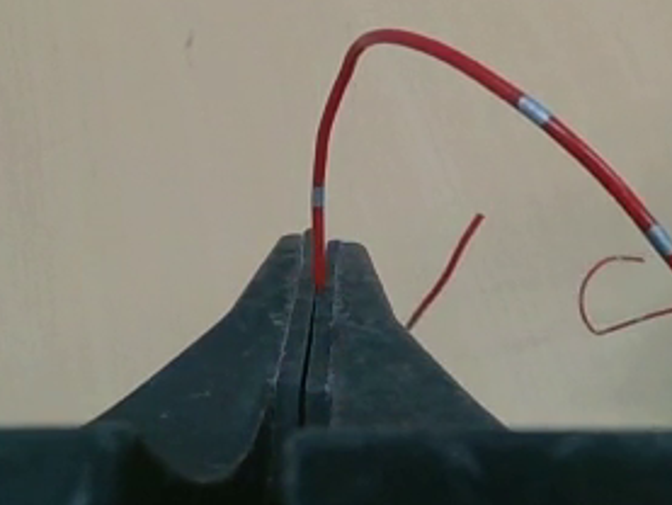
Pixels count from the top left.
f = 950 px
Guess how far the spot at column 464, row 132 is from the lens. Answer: 42.3 cm or so.
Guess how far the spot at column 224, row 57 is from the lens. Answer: 44.1 cm or so.
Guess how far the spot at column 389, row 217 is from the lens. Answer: 40.3 cm or so.
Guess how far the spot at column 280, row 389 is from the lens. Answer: 8.9 cm or so.
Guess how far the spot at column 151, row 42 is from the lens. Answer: 44.5 cm or so.
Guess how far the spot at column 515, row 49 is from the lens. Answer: 44.6 cm or so.
